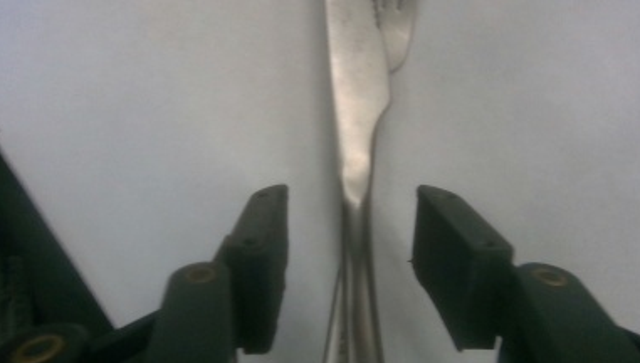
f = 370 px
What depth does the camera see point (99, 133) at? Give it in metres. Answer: 0.137 metres
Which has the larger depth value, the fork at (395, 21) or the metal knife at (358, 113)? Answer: The fork
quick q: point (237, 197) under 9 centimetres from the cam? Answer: No
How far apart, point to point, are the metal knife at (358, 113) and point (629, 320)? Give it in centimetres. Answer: 12.4 centimetres
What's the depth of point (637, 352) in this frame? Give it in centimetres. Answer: 5.1 centimetres
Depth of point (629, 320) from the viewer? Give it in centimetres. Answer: 13.0 centimetres
